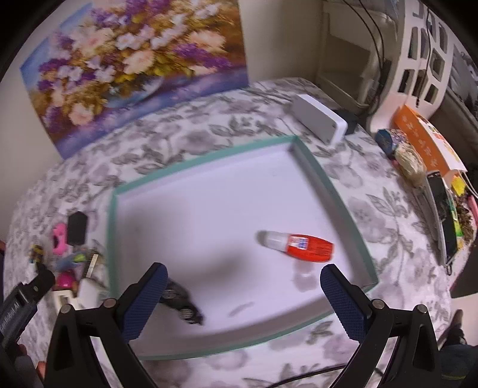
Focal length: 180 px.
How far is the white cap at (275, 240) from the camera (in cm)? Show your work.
True size: about 2.6 cm
Opposite edges: (263, 239), (287, 242)
Apparent size = sqrt((287 - 263)^2 + (242 - 239)^2) = 24 px
Distance from the camera = focal length * true size / apparent size = 180 * 2.6 / 24 = 19.5 cm
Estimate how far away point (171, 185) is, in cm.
25.6
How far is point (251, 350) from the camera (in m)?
0.155
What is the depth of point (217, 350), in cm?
14.2
